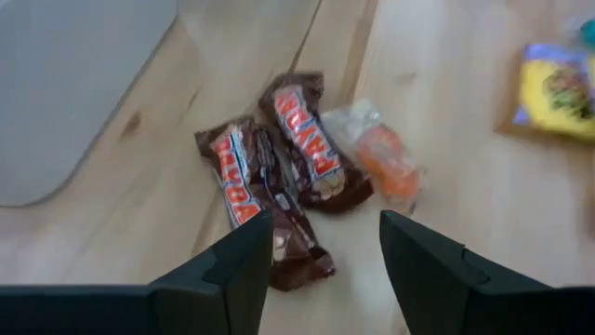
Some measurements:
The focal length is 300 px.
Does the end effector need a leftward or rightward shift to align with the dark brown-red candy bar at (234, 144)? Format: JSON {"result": "left"}
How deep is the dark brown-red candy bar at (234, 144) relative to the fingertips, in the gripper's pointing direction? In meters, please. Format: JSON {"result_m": 0.052}
